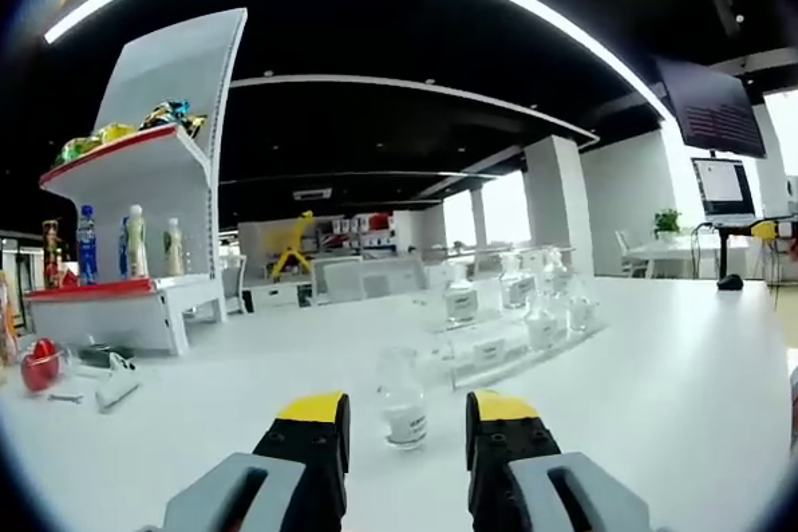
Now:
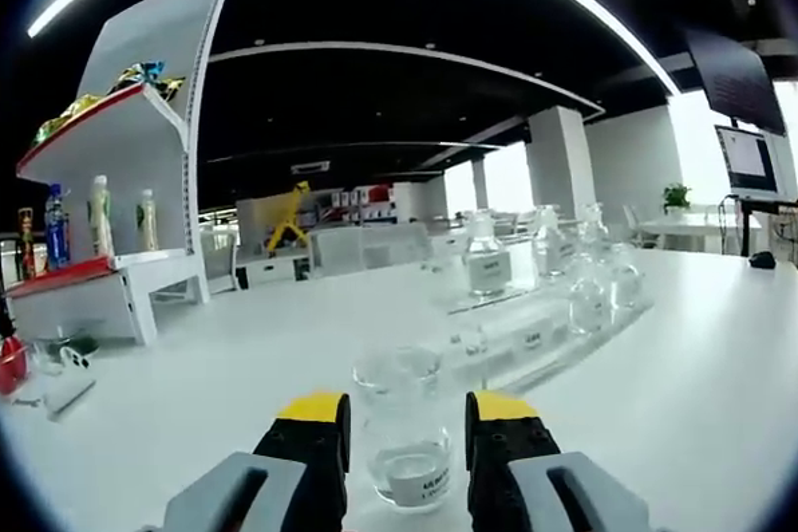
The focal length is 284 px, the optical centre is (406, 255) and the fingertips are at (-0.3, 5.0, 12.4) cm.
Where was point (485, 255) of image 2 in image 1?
[458, 292]
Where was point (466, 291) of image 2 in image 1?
[444, 318]
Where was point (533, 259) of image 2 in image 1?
[500, 293]
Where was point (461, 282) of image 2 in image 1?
[440, 311]
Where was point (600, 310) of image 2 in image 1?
[549, 332]
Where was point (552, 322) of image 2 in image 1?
[509, 341]
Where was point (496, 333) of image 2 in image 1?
[464, 347]
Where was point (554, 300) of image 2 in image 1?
[512, 325]
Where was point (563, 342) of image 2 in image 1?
[516, 355]
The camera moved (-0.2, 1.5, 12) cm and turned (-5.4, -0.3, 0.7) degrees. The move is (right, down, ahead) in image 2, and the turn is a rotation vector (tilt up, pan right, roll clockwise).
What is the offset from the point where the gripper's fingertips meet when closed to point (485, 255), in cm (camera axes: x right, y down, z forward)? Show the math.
Match in image 1: (458, 292)
Lens distortion: small
With the camera's turn undone = (458, 292) rotated by (5.4, 0.3, -0.7) degrees = (459, 264)
Parallax in x = 459 - 485 = -26 px
Pixels from centre = 459 - 406 = 53 px
Depth = (focal length * move right - pixels from centre * move ahead) / parallax = (284 * (-0.2) - 53 * 12) / (-26) = (-56.8 - 636) / (-26) = -692.8 / (-26) = 26.6 cm
Right of the camera ≈ 7.6 cm
Down from the camera ≈ 0.0 cm
Offset = (right, down, depth) - fingertips = (7.6, 0.0, 26.6) - (-0.3, 5.0, 12.4) = (7.9, -5.0, 14.2) cm
Between the fingers? no
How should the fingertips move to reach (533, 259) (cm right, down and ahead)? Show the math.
Match in image 1: (500, 293)
Lens distortion: too large to triangulate
Depth ≈ 30.8 cm
Right of the camera ≈ 14.8 cm
Down from the camera ≈ 0.5 cm
Offset = (right, down, depth) - fingertips = (14.8, 0.5, 30.8) - (-0.3, 5.0, 12.4) = (15.1, -4.5, 18.4) cm
Between the fingers? no
